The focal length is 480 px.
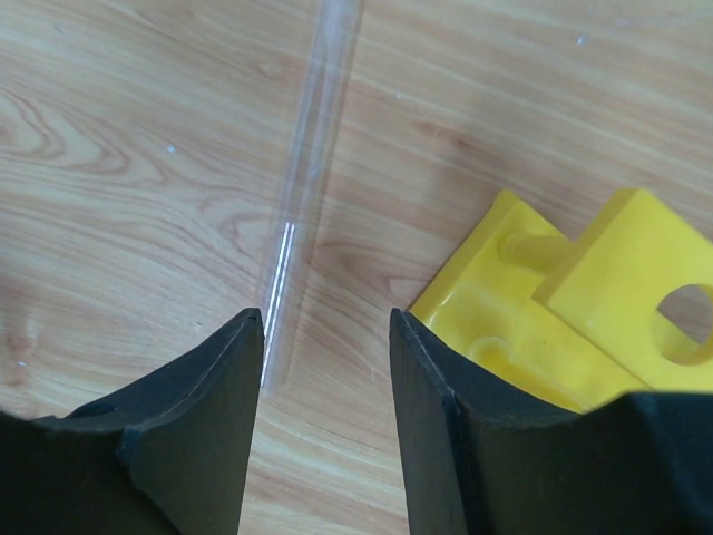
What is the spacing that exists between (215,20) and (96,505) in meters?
0.200

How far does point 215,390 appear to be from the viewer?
3.44 inches

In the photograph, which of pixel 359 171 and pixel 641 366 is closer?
pixel 641 366

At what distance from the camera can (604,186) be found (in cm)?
21.7

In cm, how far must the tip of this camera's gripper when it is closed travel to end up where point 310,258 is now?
6.7

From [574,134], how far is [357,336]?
0.130 metres

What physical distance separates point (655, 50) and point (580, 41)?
0.033m

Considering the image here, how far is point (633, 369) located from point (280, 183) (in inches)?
5.74

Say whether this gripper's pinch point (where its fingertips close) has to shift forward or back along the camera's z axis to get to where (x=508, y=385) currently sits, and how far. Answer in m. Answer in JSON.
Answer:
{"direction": "back", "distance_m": 0.058}

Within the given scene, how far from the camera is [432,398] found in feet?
0.281

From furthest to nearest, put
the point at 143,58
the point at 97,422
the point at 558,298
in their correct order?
1. the point at 143,58
2. the point at 558,298
3. the point at 97,422

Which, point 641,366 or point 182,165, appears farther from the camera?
point 182,165

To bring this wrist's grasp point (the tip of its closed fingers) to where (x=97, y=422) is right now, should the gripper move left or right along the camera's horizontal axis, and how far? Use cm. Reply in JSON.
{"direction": "left", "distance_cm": 1.9}

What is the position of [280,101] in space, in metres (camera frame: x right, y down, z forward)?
(-0.033, -0.071, 0.203)

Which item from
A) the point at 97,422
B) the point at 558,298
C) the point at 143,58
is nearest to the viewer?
the point at 97,422

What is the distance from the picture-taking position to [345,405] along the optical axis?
8.66 inches

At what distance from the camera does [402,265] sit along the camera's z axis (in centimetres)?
21.5

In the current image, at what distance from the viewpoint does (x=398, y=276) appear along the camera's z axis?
21.5 centimetres

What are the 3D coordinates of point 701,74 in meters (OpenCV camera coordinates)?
(0.149, -0.084, 0.215)

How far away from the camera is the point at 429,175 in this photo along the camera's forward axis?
21.1cm

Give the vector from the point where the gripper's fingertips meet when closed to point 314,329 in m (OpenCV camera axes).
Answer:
(-0.004, 0.011, 0.066)

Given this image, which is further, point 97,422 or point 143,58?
point 143,58

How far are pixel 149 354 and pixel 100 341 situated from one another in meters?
0.023

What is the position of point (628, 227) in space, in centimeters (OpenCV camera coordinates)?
(6.9, -1.0, 12.6)

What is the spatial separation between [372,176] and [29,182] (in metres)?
0.151

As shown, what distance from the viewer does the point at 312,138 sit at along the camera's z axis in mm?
206

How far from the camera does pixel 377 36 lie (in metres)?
0.203
